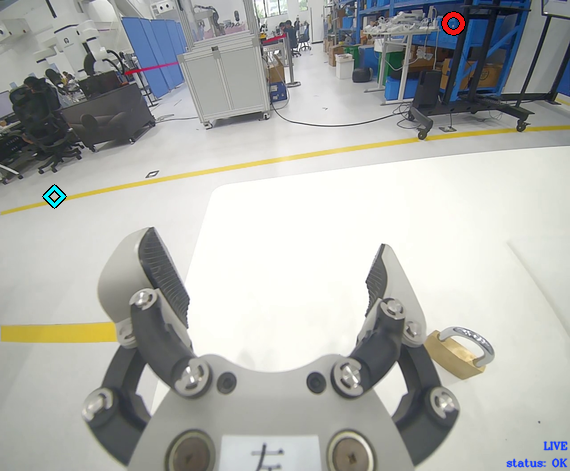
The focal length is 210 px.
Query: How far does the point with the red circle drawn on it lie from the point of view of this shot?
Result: 182.9 centimeters
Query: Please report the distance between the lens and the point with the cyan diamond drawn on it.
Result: 229.2 centimeters
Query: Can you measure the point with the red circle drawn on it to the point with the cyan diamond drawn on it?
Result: 463.3 centimeters
